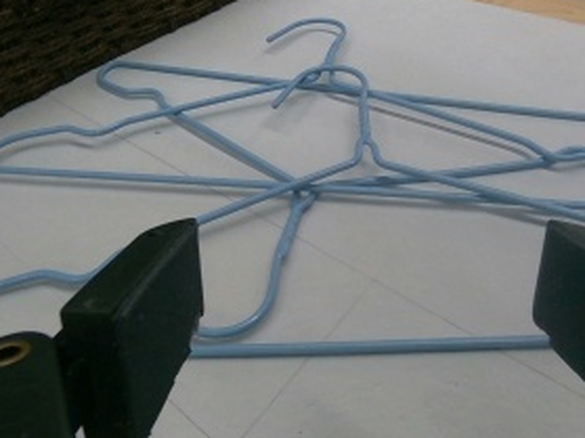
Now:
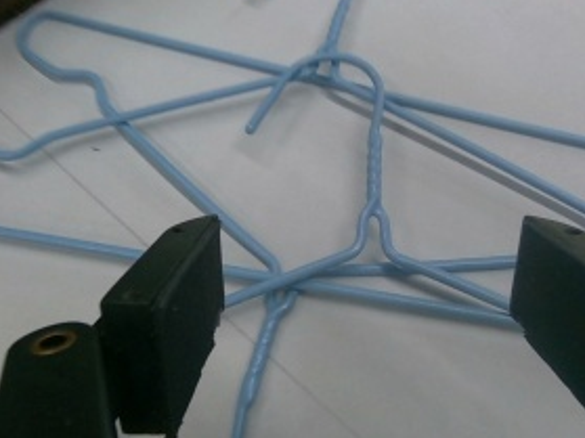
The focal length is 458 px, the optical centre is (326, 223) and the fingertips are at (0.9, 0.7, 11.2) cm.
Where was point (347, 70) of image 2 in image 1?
[340, 77]
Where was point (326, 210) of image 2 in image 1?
[331, 154]
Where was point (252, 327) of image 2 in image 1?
[281, 220]
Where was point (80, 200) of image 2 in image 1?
[146, 160]
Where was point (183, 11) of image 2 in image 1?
[219, 58]
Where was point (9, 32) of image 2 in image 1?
[91, 74]
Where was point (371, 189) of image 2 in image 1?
[363, 128]
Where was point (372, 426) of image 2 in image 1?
[377, 269]
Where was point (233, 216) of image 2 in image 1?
[262, 160]
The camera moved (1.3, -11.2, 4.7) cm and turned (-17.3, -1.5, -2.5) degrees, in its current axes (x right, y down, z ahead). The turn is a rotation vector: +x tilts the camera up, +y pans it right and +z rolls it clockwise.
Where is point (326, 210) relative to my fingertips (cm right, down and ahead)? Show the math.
In image 1: (331, 154)
Lens distortion: small
Corrected for the turn = (331, 154) rotated by (17.3, 1.5, 2.5) degrees = (351, 1)
Parallax in y = 1 - 210 = -209 px
Pixels from centre = 1 - 223 = -222 px
Depth = (focal length * move down - pixels from centre * move ahead) / parallax = (458 * (-11.2) - (-222) * 4.7) / (-209) = (-5129.6 - (-1043.4)) / (-209) = -4086.2 / (-209) = 19.6 cm
Right of the camera = (x - centre x) * depth / focal length = (326 - 326) * 19.6 / 458 = 0.0 cm
Down from the camera = (y - centre y) * depth / focal length = (210 - 223) * 19.6 / 458 = -0.6 cm
Offset = (right, down, depth) - fingertips = (0.0, -0.6, 19.6) - (0.9, 0.7, 11.2) = (-0.9, -1.3, 8.4) cm
Is that point where the fingertips would close? no
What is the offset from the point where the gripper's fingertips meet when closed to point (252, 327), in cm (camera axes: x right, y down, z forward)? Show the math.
In image 1: (281, 220)
Lens distortion: small
Corrected for the turn = (281, 220) rotated by (17.3, 1.5, 2.5) degrees = (295, 75)
Parallax in y = 75 - 327 = -252 px
Pixels from centre = 75 - 223 = -148 px
Depth = (focal length * move down - pixels from centre * move ahead) / parallax = (458 * (-11.2) - (-148) * 4.7) / (-252) = (-5129.6 - (-695.6)) / (-252) = -4434 / (-252) = 17.6 cm
Right of the camera = (x - centre x) * depth / focal length = (252 - 326) * 17.6 / 458 = -2.8 cm
Down from the camera = (y - centre y) * depth / focal length = (327 - 223) * 17.6 / 458 = 4.0 cm
Offset = (right, down, depth) - fingertips = (-2.8, 4.0, 17.6) - (0.9, 0.7, 11.2) = (-3.7, 3.3, 6.4) cm
Is that point where the fingertips would close? no
